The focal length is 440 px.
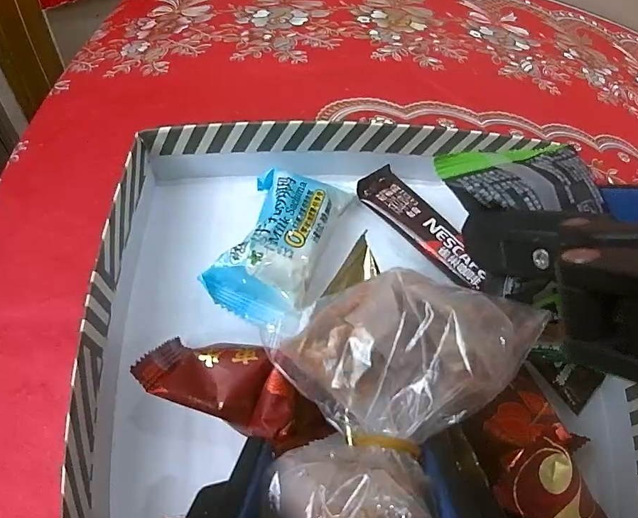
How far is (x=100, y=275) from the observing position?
0.16m

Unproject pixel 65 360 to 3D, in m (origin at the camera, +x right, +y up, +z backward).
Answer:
(-0.118, -0.041, -0.173)

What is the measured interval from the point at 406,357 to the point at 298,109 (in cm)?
20.1

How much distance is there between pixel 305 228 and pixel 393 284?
71mm

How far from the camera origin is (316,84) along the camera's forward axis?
0.28 meters

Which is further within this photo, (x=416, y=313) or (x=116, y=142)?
(x=116, y=142)

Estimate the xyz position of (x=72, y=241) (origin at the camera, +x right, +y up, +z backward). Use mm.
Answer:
(-132, 14, -208)

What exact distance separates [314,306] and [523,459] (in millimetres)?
89

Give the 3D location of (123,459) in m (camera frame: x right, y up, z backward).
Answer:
(-0.080, -0.076, -0.148)

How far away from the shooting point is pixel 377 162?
21.8cm

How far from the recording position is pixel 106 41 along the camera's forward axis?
1.090 ft

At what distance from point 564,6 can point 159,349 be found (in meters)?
0.62

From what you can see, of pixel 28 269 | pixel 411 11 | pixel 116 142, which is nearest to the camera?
pixel 28 269

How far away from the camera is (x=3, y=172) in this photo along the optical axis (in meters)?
0.24

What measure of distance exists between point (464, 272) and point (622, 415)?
0.322 ft

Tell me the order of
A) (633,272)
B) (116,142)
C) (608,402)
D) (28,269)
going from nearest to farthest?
1. (633,272)
2. (608,402)
3. (28,269)
4. (116,142)

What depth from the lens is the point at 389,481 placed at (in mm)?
84

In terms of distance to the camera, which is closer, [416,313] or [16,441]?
[416,313]

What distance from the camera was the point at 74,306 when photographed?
18.8cm

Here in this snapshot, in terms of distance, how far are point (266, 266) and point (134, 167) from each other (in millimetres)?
85

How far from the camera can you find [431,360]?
0.11 meters

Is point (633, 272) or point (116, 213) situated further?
point (116, 213)

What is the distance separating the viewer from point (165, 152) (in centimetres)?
20.9
